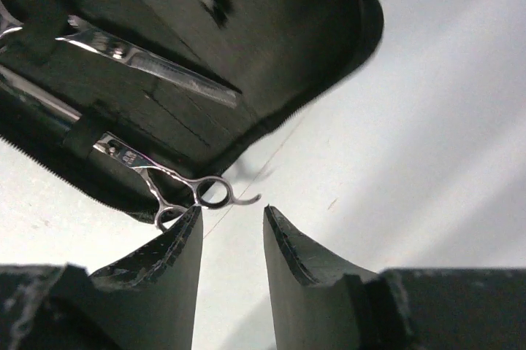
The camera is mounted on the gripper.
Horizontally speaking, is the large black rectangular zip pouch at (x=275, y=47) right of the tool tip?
Yes.
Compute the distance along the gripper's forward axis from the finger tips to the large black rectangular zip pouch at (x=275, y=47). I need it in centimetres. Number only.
8.3
